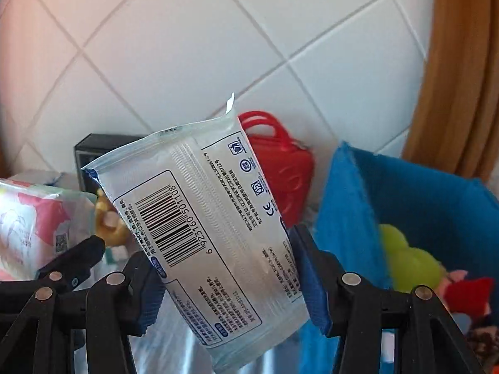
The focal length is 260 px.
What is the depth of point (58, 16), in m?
0.544
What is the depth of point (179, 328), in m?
0.387
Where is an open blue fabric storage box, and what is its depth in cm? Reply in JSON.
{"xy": [448, 202], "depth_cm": 46.0}
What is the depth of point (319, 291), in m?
0.072
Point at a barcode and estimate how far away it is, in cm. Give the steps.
Pixel: (170, 226)
Opposite edges: (151, 193), (186, 258)
Apparent size = sqrt((186 - 151)^2 + (258 - 193)^2) = 74 px
Actual size ≈ 2.9 cm
Depth = focal length * actual size / apparent size = 260 * 2.9 / 74 = 10.2 cm
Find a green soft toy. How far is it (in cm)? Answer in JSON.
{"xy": [410, 262], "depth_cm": 32.8}
